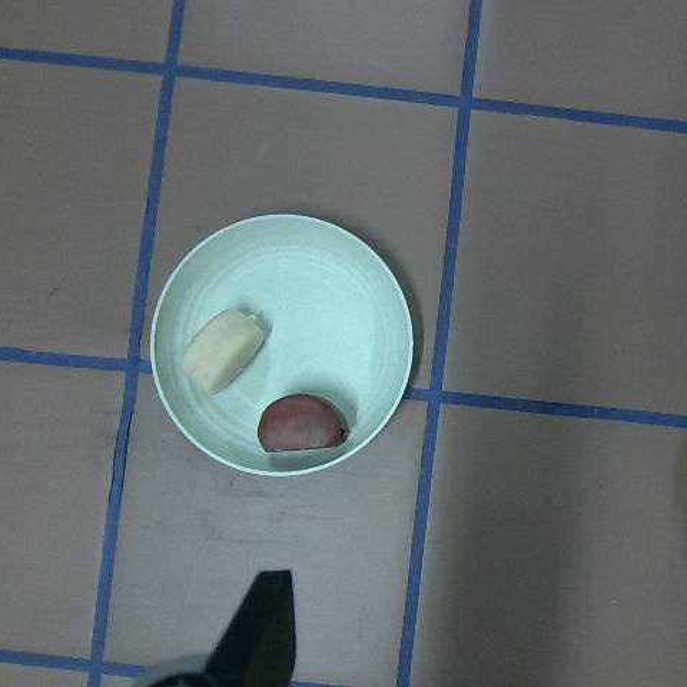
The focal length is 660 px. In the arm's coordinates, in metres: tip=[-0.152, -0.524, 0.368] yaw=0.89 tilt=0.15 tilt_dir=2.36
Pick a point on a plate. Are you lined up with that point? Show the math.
Plate: pixel (309, 274)
Going straight down, the gripper lands at: (450, 438)
Error right in the picture ≈ -0.112 m
Error up in the picture ≈ 0.133 m
Picture right, in the arm's axes = (cos(yaw), sin(yaw)) = (cos(0.89), sin(0.89)) = (0.629, 0.777)
Picture up, in the arm's axes = (-sin(yaw), cos(yaw)) = (-0.777, 0.629)
Move = error right · picture right + error up · picture up = -0.112 · (0.629, 0.777) + 0.133 · (-0.777, 0.629) = (-0.174, -0.003) m
Target = tip + move = (-0.152, -0.524) + (-0.174, -0.003) = (-0.326, -0.527) m
Distance to move = √((-0.174)² + (-0.003)²) = 0.174 m
Lined up (within 0.02 m)? 0.174 ≥ 0.02, so no
